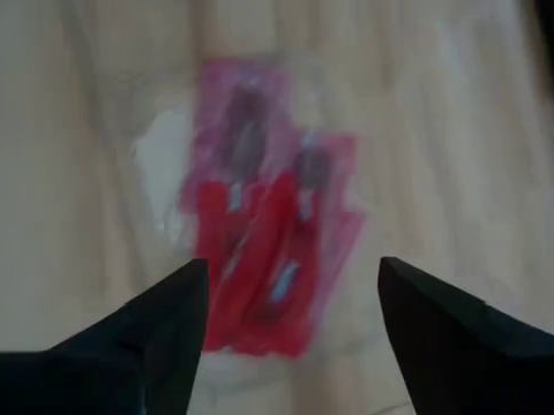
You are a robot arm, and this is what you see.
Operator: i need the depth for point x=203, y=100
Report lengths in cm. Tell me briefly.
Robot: 26.3 cm.
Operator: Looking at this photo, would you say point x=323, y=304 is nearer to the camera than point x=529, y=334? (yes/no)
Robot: no
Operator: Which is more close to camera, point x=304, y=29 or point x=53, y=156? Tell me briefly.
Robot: Point x=53, y=156 is nearer the lens.
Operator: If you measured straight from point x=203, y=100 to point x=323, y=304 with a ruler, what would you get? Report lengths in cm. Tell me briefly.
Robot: That's roughly 16.5 cm.
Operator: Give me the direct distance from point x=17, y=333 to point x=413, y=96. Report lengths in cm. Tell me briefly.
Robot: ~33.1 cm
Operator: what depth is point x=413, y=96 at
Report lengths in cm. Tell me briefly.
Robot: Looks like 31.3 cm.
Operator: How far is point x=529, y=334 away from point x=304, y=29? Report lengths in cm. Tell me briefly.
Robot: Roughly 28.4 cm in a straight line.
